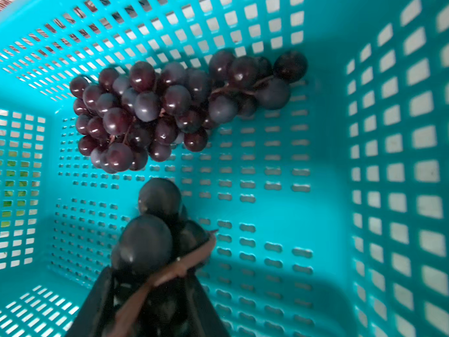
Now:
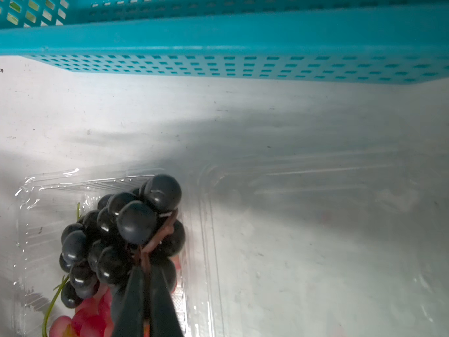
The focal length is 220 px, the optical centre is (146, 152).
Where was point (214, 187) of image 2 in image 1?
out of view
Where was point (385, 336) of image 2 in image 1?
out of view
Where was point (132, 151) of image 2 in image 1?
out of view
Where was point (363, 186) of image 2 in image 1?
out of view
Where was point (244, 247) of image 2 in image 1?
out of view
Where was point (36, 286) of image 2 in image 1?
out of view
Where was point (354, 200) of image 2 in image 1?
out of view
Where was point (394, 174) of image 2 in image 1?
out of view
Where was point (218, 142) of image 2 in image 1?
out of view
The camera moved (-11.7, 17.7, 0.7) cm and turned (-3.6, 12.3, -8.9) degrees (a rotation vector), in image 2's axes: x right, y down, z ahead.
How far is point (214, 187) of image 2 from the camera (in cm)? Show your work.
Same point in image 1: out of view, so can't triangulate
Estimated depth ≈ 17.2 cm
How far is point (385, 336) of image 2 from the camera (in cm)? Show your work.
Same point in image 1: out of view, so can't triangulate
Estimated depth ≈ 12.9 cm
